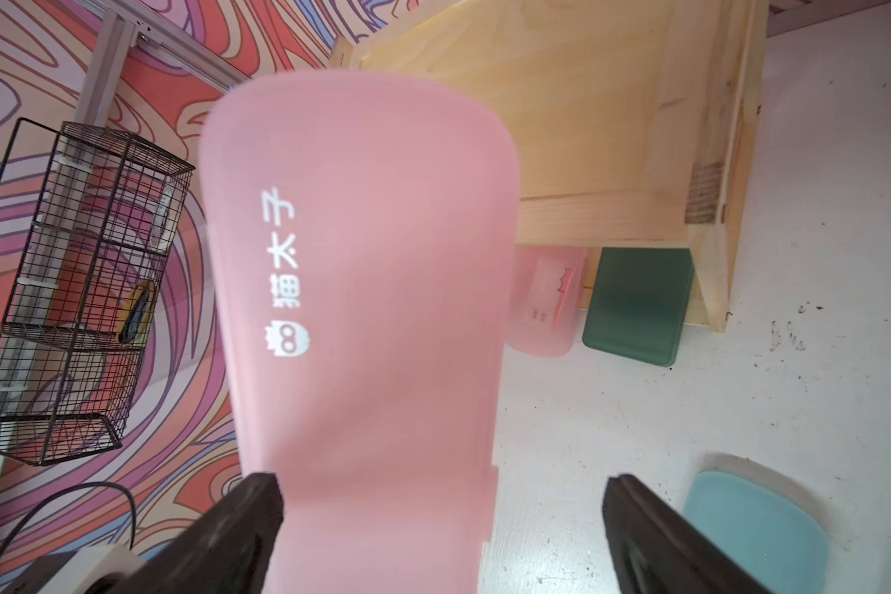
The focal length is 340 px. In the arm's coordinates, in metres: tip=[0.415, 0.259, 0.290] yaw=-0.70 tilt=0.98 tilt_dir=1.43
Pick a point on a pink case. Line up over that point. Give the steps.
Pink case: pixel (360, 181)
Spot straight below the gripper: (491, 484)
Offset right in the picture: about 0.005 m (measured parallel to the ground, though from here the point appears left of the landing spot)
Offset up in the picture: about 0.071 m
Picture right, in the arm's axes = (cos(yaw), sin(yaw)) = (cos(-0.70), sin(-0.70)) = (0.765, -0.644)
Picture up, in the arm's axes = (-sin(yaw), cos(yaw)) = (0.644, 0.765)
Move = offset right * picture right + offset up * picture up = 0.005 * (0.765, -0.644) + 0.071 * (0.644, 0.765) = (0.050, 0.051) m
Goal = tip + move = (0.415, 0.259) + (0.050, 0.051) = (0.465, 0.310) m
Length of the move = sqrt(0.050^2 + 0.051^2) = 0.071 m
Lined up to begin with (within 0.02 m)? 0.071 >= 0.02, so no
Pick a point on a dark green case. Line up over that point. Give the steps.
Dark green case: pixel (642, 284)
Spot straight below the gripper: (491, 484)
Offset right in the picture: about 0.030 m
Offset up in the picture: about 0.122 m
Picture right, in the arm's axes = (cos(yaw), sin(yaw)) = (cos(-0.70), sin(-0.70)) = (0.765, -0.644)
Picture up, in the arm's axes = (-sin(yaw), cos(yaw)) = (0.644, 0.765)
Move = offset right * picture right + offset up * picture up = 0.030 * (0.765, -0.644) + 0.122 * (0.644, 0.765) = (0.102, 0.074) m
Goal = tip + move = (0.415, 0.259) + (0.102, 0.074) = (0.517, 0.333) m
Length of the move = sqrt(0.102^2 + 0.074^2) = 0.126 m
Lined up to begin with (within 0.02 m)? 0.126 >= 0.02, so no
